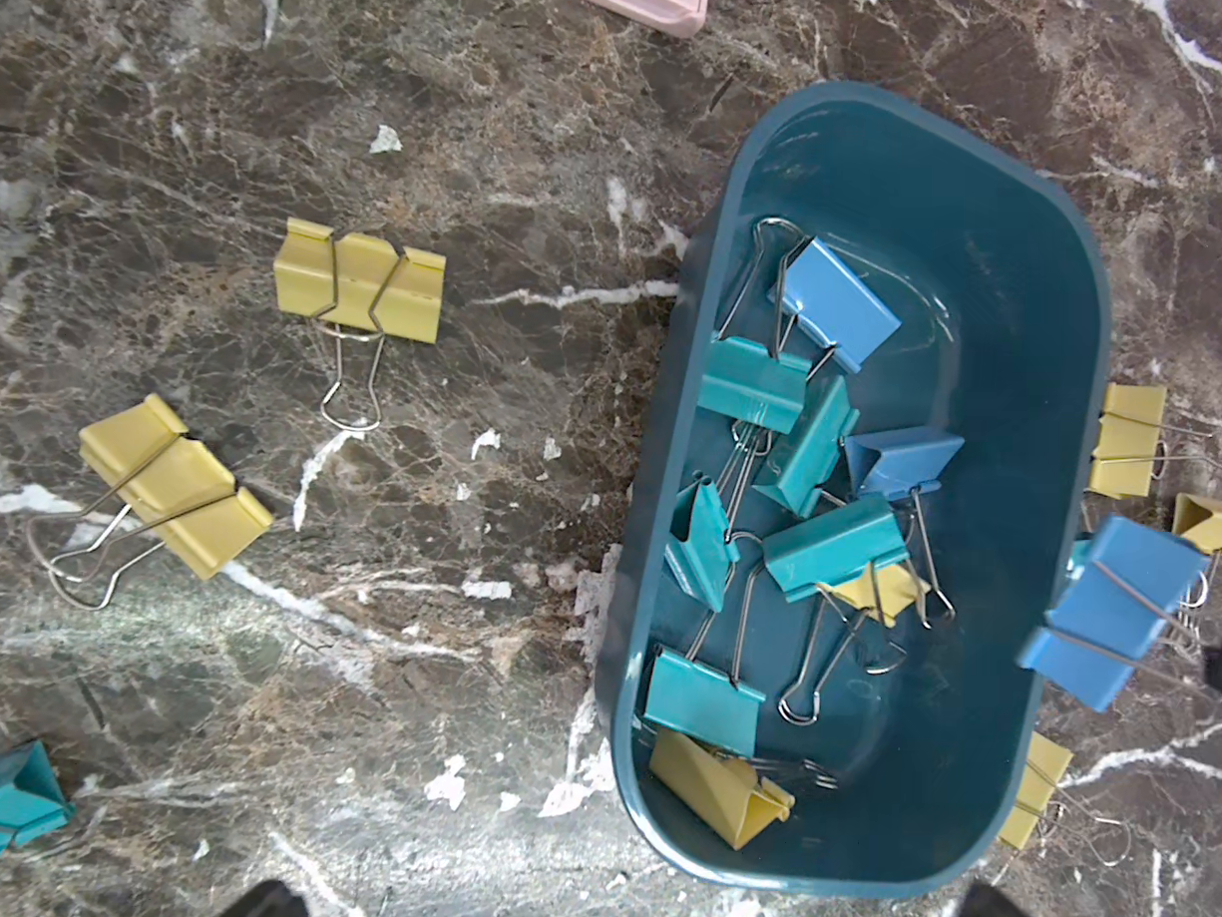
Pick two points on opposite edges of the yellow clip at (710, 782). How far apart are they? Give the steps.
Physical size: about 4.9 cm
Opposite edges: (655, 742), (767, 825)
Apparent size = sqrt((767 - 655)^2 + (825 - 742)^2) = 139 px
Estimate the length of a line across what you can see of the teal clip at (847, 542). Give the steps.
Physical size: about 5.2 cm
Opposite edges: (770, 572), (898, 523)
Apparent size = sqrt((898 - 770)^2 + (572 - 523)^2) = 137 px
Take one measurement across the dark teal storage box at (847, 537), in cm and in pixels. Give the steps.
Physical size: about 24.2 cm
Opposite edges: (771, 888), (938, 119)
Apparent size = sqrt((938 - 771)^2 + (888 - 119)^2) = 787 px
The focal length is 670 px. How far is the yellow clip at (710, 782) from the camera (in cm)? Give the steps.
Depth = focal length * physical size / apparent size = 670 * 4.9 / 139 = 23.6 cm
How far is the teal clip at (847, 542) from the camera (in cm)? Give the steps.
Depth = focal length * physical size / apparent size = 670 * 5.2 / 137 = 25.4 cm
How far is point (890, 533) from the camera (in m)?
0.260
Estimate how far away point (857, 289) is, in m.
0.268
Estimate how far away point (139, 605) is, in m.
0.215
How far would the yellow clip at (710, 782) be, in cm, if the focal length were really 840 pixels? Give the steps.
Depth = focal length * physical size / apparent size = 840 * 4.9 / 139 = 29.6 cm
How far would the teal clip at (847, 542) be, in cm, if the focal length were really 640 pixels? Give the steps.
Depth = focal length * physical size / apparent size = 640 * 5.2 / 137 = 24.3 cm
